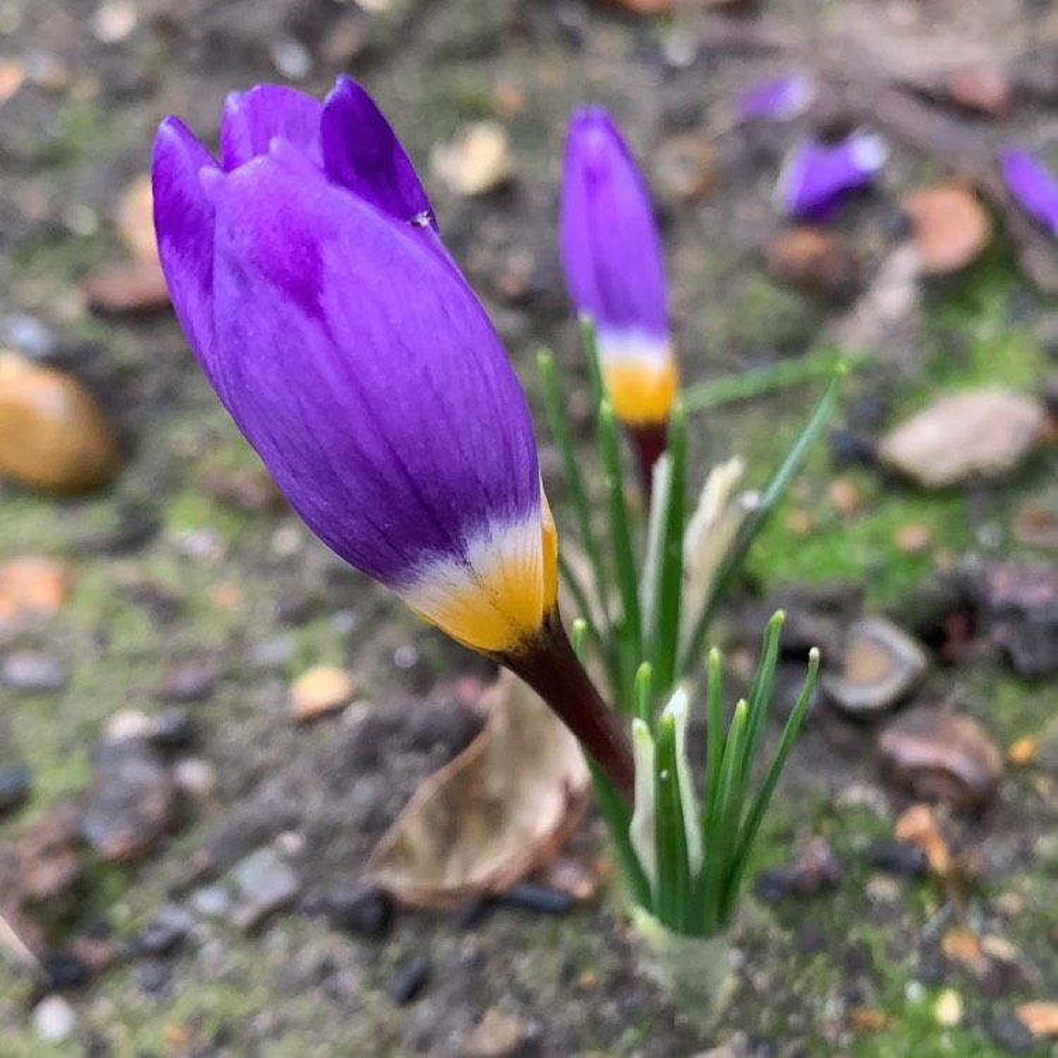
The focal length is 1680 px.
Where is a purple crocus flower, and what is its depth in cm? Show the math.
Location: (368, 377)
Endpoints: (227, 106), (628, 794)
Apparent size = √((628 - 227)² + (794 - 106)²) = 796 px
True size ≈ 6.3 cm
Distance from the camera = focal length · true size / apparent size = 1680 · 6.3 / 796 = 13.3 cm
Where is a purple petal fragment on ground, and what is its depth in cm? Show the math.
Location: (828, 174)
Endpoints: (777, 202), (883, 141)
Apparent size = √((883 - 777)² + (202 - 141)²) = 122 px
True size ≈ 2.0 cm
Distance from the camera = focal length · true size / apparent size = 1680 · 2.0 / 122 = 27.5 cm
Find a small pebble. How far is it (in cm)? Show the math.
Location: (127, 800)
Endpoints: (117, 862), (138, 739)
Apparent size = √((138 - 117)² + (862 - 739)²) = 125 px
True size ≈ 1.5 cm
Distance from the camera = focal length · true size / apparent size = 1680 · 1.5 / 125 = 20.2 cm
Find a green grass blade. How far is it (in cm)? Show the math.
Location: (766, 508)
Endpoints: (687, 655), (842, 373)
Apparent size = √((842 - 687)² + (655 - 373)²) = 322 px
True size ≈ 3.5 cm
Distance from the camera = focal length · true size / apparent size = 1680 · 3.5 / 322 = 18.3 cm
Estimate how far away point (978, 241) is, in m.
0.264
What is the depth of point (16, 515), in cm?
24.1
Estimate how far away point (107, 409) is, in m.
0.252
